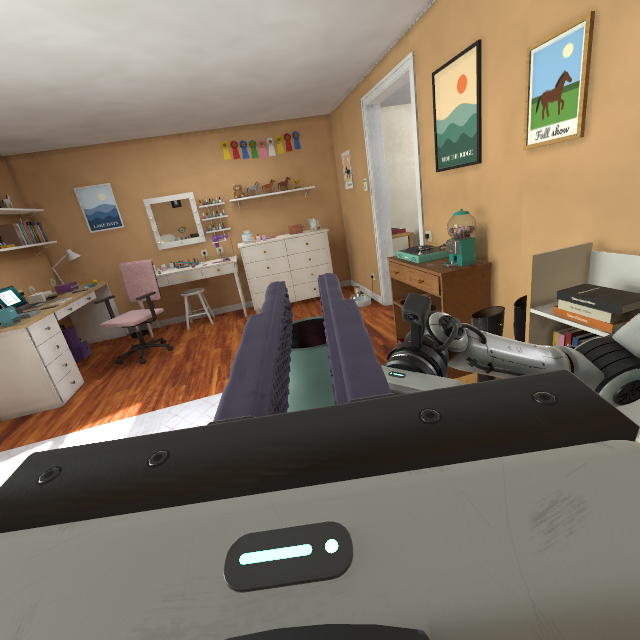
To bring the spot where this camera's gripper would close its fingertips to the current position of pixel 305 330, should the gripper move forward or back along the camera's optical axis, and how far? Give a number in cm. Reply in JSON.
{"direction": "forward", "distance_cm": 6.1}

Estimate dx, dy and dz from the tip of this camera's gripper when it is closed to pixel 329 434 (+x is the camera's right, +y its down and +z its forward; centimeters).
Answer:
(1.1, 3.9, -13.6)

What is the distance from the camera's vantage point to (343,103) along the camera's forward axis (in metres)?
3.81

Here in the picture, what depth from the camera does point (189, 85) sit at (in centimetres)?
268.1

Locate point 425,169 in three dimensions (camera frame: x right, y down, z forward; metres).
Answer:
(0.788, -1.124, 2.529)

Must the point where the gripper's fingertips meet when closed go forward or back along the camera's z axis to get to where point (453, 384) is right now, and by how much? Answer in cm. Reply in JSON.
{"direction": "forward", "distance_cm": 11.7}

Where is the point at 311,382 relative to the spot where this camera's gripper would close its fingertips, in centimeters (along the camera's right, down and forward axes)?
(0.4, 5.5, 1.3)

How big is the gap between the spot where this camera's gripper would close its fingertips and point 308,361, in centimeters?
4.2

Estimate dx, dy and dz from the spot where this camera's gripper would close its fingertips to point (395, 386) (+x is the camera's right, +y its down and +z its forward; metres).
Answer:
(0.086, 0.082, 0.136)

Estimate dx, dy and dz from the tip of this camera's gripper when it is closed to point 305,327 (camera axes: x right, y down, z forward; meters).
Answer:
(-0.002, 0.021, 0.060)

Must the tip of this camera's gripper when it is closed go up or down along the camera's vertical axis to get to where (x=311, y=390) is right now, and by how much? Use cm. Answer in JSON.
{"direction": "down", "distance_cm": 6.0}

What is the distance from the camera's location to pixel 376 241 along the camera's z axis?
3.74 meters

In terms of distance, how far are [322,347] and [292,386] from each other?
3.5 cm

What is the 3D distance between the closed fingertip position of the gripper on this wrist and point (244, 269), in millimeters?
4653

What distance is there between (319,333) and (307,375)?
57 millimetres

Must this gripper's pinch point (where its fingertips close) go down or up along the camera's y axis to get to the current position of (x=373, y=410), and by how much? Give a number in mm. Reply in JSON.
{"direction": "down", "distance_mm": 35}

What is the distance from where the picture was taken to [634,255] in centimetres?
125.0

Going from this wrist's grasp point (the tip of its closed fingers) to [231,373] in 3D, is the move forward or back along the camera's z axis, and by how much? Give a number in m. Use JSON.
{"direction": "back", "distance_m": 0.089}

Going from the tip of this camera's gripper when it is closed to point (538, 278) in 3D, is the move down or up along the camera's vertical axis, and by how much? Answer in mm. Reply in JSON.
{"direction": "up", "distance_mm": 155}
